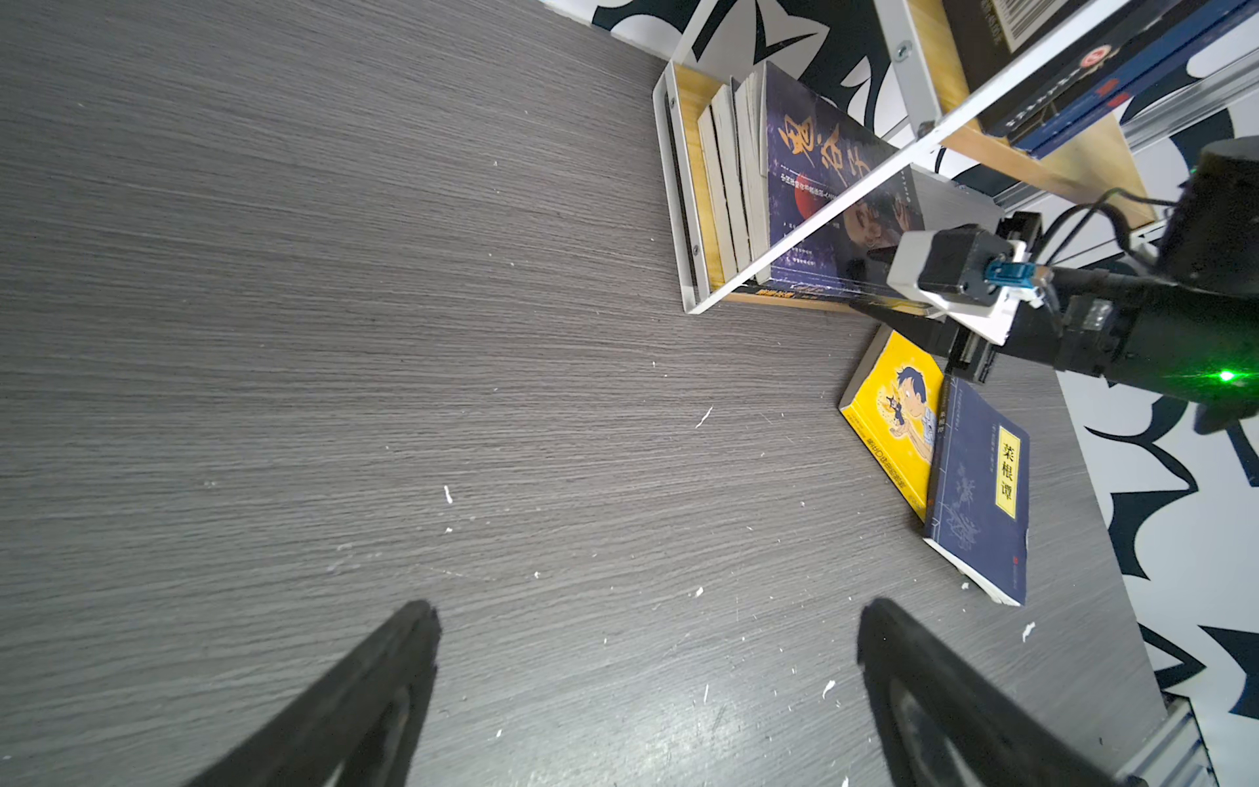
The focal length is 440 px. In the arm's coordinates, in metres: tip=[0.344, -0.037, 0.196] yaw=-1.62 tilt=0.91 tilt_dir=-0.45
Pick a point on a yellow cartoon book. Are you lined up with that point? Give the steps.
Yellow cartoon book: at (889, 403)
Going straight down, the gripper lands at: (497, 580)
Error right in the picture: about 0.357 m
Error up in the picture: about 0.139 m
Picture right, in the arm's axes = (cos(yaw), sin(yaw)) = (cos(-1.62), sin(-1.62)) = (-0.049, -0.999)
Picture up, in the arm's axes = (-sin(yaw), cos(yaw)) = (0.999, -0.049)
Move = error right * picture right + error up * picture up = 0.357 * (-0.049, -0.999) + 0.139 * (0.999, -0.049) = (0.121, -0.363) m
Goal = tip + move = (0.344, -0.037) + (0.121, -0.363) = (0.465, -0.400) m
Distance to move = sqrt(0.121^2 + (-0.363)^2) = 0.383 m
Lined up (within 0.02 m)? 0.383 >= 0.02, so no
